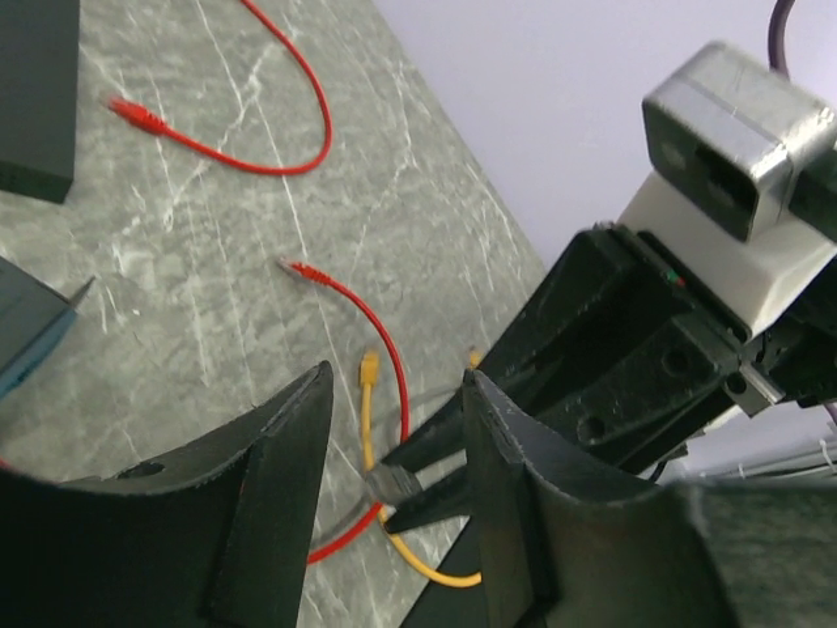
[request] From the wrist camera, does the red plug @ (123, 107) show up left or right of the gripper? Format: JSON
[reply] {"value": "left"}
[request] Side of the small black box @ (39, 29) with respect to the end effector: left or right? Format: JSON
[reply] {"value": "left"}
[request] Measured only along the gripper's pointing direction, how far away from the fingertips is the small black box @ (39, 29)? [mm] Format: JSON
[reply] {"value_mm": 249}
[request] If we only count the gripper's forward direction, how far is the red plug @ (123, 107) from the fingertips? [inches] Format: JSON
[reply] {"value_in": 9.9}
